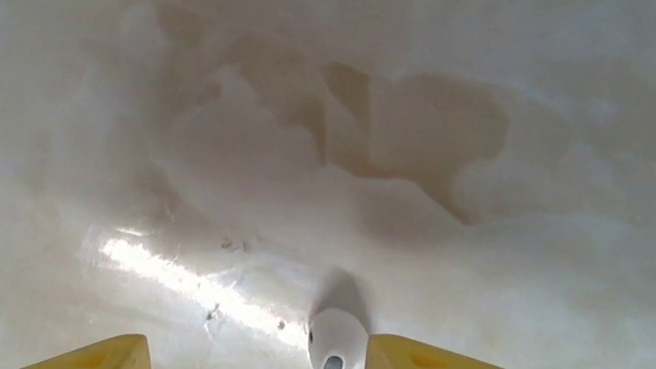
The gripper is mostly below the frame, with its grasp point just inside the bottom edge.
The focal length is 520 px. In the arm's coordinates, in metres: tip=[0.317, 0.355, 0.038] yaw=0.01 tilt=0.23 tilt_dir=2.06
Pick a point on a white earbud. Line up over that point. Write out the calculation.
White earbud: pixel (337, 333)
Where the gripper would land: (269, 287)
Offset right in the picture ≈ 0.016 m
Offset up in the picture ≈ -0.009 m
Picture right, in the arm's axes = (cos(yaw), sin(yaw)) = (cos(0.01), sin(0.01)) = (1.000, 0.010)
Picture up, in the arm's axes = (-sin(yaw), cos(yaw)) = (-0.010, 1.000)
Move = offset right · picture right + offset up · picture up = 0.016 · (1.000, 0.010) + (-0.009) · (-0.010, 1.000) = (0.016, -0.009) m
New position = tip + move = (0.317, 0.355) + (0.016, -0.009) = (0.333, 0.346) m
Distance to move = √(0.016² + (-0.009)²) = 0.018 m
Already lined up (within 0.02 m)? 0.018 < 0.02, so yes
